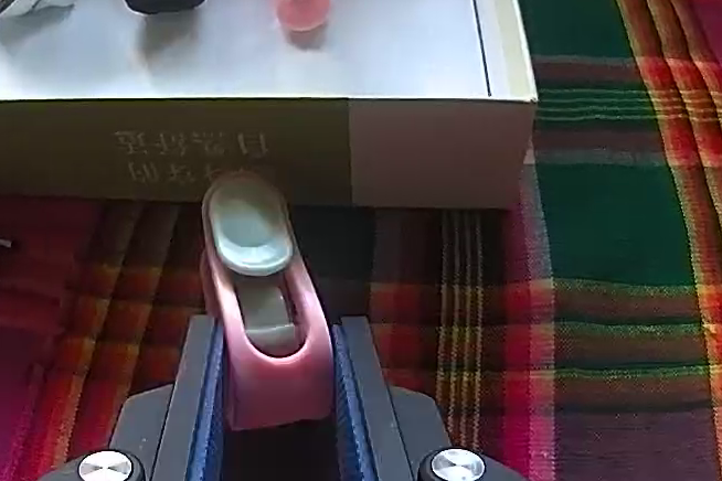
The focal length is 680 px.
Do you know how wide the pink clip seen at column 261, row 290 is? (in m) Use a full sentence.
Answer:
The span of the pink clip seen at column 261, row 290 from edge to edge is 0.02 metres.
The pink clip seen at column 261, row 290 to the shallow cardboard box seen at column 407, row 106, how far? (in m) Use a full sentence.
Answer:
A string stretched from the pink clip seen at column 261, row 290 to the shallow cardboard box seen at column 407, row 106 would measure 0.04 metres.
